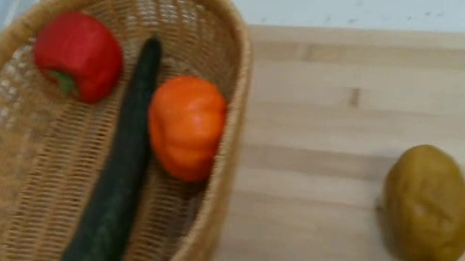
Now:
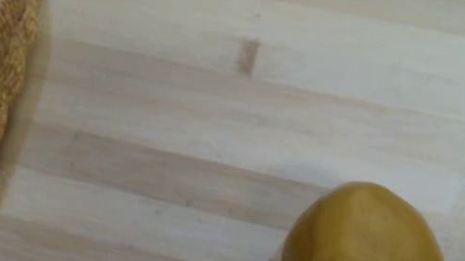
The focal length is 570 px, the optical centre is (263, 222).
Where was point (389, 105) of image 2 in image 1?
[436, 113]
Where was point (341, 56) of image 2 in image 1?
[407, 90]
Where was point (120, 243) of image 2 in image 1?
[296, 197]
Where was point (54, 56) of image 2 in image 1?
[249, 109]
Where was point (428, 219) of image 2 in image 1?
[462, 169]
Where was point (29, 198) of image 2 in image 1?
[247, 180]
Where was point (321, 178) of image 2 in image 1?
[401, 154]
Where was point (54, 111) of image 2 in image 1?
[253, 137]
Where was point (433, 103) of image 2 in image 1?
[461, 109]
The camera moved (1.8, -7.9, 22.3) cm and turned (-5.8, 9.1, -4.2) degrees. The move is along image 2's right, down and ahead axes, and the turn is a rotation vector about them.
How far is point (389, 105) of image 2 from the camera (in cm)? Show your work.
Same point in image 1: (436, 113)
Lens distortion: small
Without the rotation = (436, 113) rotated by (5.8, -9.1, 4.2) degrees = (353, 66)
Shift in y = 66 - 105 = -39 px
Pixels from centre = 66 - 222 = -156 px
Depth = (focal length * move down - pixels from centre * move ahead) / shift = (570 * (-7.9) - (-156) * 22.3) / (-39) = (-4503 - (-3478.8)) / (-39) = -1024.2 / (-39) = 26.3 cm
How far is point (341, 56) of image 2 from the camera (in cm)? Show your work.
Same point in image 1: (407, 90)
Lens distortion: small
Without the rotation = (407, 90) rotated by (5.8, -9.1, 4.2) degrees = (328, 40)
Shift in y = 40 - 56 = -16 px
Pixels from centre = 40 - 222 = -182 px
Depth = (focal length * move down - pixels from centre * move ahead) / shift = (570 * (-7.9) - (-182) * 22.3) / (-16) = (-4503 - (-4058.6)) / (-16) = -444.4 / (-16) = 27.8 cm
